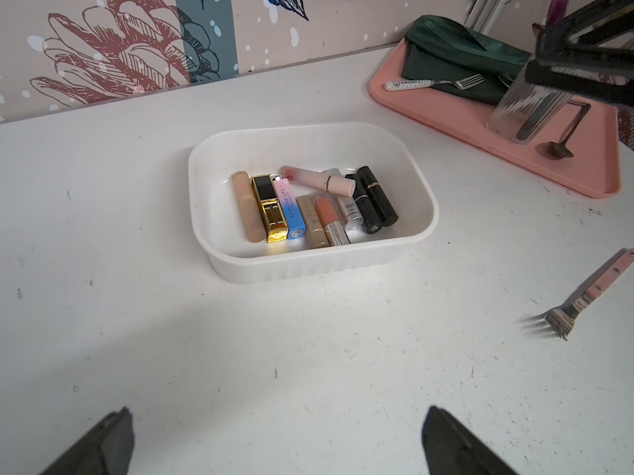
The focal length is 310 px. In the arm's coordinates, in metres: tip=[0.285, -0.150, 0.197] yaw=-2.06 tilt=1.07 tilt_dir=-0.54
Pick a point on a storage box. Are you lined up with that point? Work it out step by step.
Storage box: at (350, 145)
Where the gripper would land, going straight down: (256, 455)
Offset right in the image ≈ 0.101 m
Offset up in the image ≈ 0.302 m
Image right, in the arm's axes = (cos(yaw), sin(yaw)) = (cos(-2.06), sin(-2.06)) = (-0.470, -0.883)
Image up, in the arm's axes = (-sin(yaw), cos(yaw)) = (0.883, -0.470)
Move = offset right × image right + offset up × image up = 0.101 × (-0.470, -0.883) + 0.302 × (0.883, -0.470) = (0.219, -0.231) m
Goal = tip + move = (0.285, -0.150) + (0.219, -0.231) = (0.504, -0.381) m
Distance to move = √(0.219² + (-0.231)²) = 0.318 m
Lined up (within 0.02 m)? 0.318 ≥ 0.02, so no
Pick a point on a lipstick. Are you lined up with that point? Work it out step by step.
Lipstick: at (263, 190)
Where the gripper would land, going straight down: (256, 455)
Offset right in the image ≈ -0.003 m
Offset up in the image ≈ 0.242 m
Image right, in the arm's axes = (cos(yaw), sin(yaw)) = (cos(-2.06), sin(-2.06)) = (-0.470, -0.883)
Image up, in the arm's axes = (-sin(yaw), cos(yaw)) = (0.883, -0.470)
Move = offset right × image right + offset up × image up = -0.003 × (-0.470, -0.883) + 0.242 × (0.883, -0.470) = (0.215, -0.111) m
Goal = tip + move = (0.285, -0.150) + (0.215, -0.111) = (0.500, -0.261) m
Distance to move = √(0.215² + (-0.111)²) = 0.242 m
Lined up (within 0.02 m)? 0.242 ≥ 0.02, so no
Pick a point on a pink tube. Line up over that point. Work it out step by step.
Pink tube: at (319, 180)
Where the gripper would land, going straight down: (256, 455)
Offset right in the image ≈ 0.062 m
Offset up in the image ≈ 0.256 m
Image right, in the arm's axes = (cos(yaw), sin(yaw)) = (cos(-2.06), sin(-2.06)) = (-0.470, -0.883)
Image up, in the arm's axes = (-sin(yaw), cos(yaw)) = (0.883, -0.470)
Move = offset right × image right + offset up × image up = 0.062 × (-0.470, -0.883) + 0.256 × (0.883, -0.470) = (0.197, -0.175) m
Goal = tip + move = (0.285, -0.150) + (0.197, -0.175) = (0.482, -0.325) m
Distance to move = √(0.197² + (-0.175)²) = 0.264 m
Lined up already (within 0.02 m)? 0.264 ≥ 0.02, so no
